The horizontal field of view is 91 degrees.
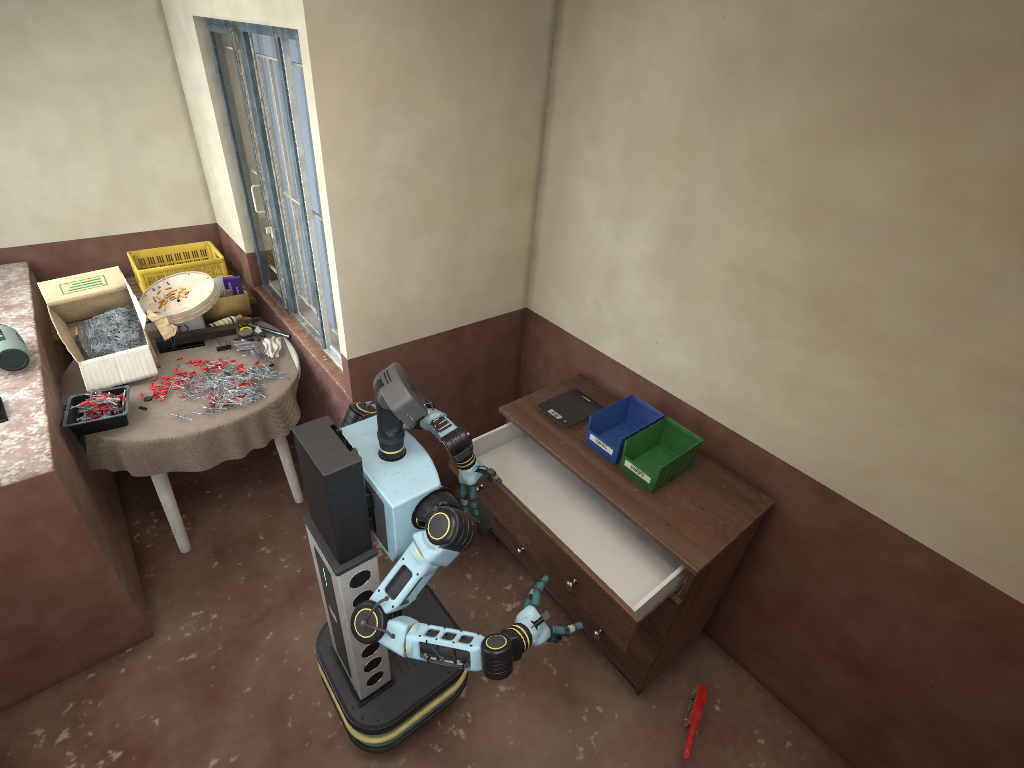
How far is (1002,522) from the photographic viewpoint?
119.7 cm

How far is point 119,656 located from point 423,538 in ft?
5.128

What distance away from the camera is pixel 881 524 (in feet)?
4.636

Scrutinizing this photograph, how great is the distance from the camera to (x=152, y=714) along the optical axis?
170.2cm

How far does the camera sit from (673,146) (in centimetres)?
154.5

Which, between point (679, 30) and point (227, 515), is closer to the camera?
point (679, 30)

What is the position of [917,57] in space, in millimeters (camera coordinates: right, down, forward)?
(857, -690, 1064)

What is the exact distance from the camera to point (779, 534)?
1676 millimetres

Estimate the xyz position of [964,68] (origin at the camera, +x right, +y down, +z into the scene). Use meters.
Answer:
(0.913, -0.637, 1.016)

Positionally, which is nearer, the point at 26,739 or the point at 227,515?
the point at 26,739

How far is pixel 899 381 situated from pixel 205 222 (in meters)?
3.339

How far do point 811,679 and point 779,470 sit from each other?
31.23 inches

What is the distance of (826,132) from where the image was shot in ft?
4.034

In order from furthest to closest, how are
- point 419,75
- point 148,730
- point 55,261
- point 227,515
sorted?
point 55,261 > point 227,515 > point 148,730 > point 419,75

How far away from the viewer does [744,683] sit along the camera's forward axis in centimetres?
194.2

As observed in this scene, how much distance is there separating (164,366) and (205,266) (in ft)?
2.557

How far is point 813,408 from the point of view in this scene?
1460 mm

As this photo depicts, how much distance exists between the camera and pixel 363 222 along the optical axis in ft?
5.396

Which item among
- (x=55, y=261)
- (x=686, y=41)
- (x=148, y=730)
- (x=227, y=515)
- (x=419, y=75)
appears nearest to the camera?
(x=686, y=41)

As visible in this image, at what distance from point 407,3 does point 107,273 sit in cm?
173.5

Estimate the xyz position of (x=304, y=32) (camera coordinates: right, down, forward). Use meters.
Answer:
(-0.541, -0.916, 1.312)

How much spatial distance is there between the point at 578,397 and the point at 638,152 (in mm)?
901

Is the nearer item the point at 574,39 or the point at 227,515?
the point at 574,39
